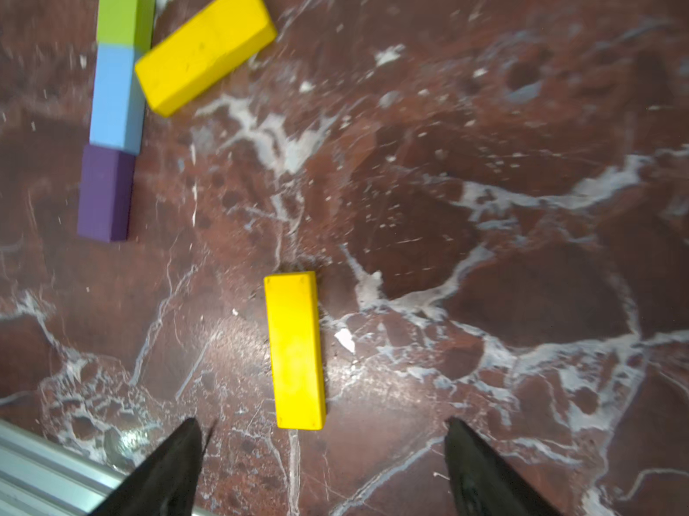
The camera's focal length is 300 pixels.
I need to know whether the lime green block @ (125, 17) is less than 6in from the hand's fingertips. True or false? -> false
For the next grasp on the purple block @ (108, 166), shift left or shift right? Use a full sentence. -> The purple block @ (108, 166) is positioned to the gripper's left.
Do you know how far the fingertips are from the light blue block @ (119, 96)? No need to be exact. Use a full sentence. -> The Euclidean distance from the gripper fingertips to the light blue block @ (119, 96) is 23cm.
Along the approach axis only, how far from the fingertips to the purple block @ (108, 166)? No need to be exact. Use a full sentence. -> Along the gripper's pointing direction, the purple block @ (108, 166) lies ahead of the fingertips by 14cm.
